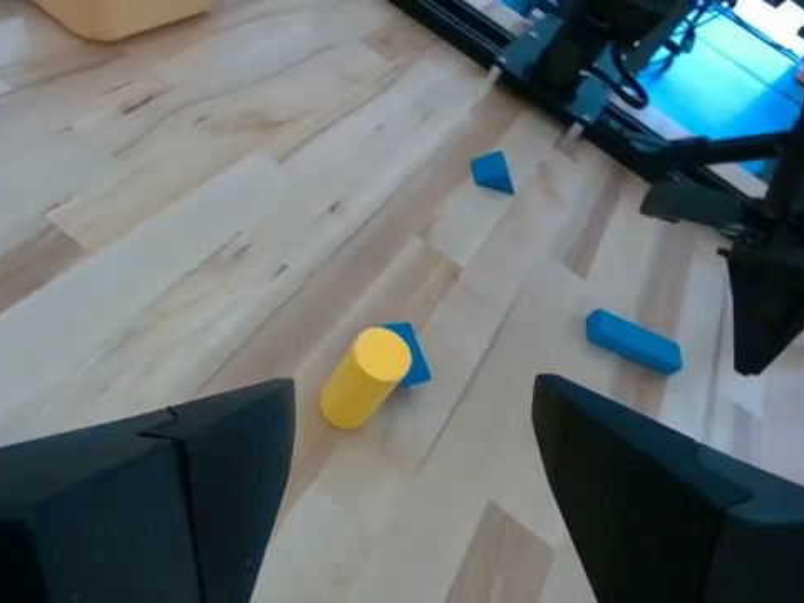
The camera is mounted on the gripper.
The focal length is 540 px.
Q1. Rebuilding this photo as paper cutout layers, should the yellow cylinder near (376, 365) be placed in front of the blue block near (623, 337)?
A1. yes

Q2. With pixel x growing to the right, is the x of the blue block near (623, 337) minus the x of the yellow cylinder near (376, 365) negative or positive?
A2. positive

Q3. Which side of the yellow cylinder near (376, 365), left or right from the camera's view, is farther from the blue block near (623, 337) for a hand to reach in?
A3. left

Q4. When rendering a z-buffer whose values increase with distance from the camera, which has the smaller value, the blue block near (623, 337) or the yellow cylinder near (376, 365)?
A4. the yellow cylinder

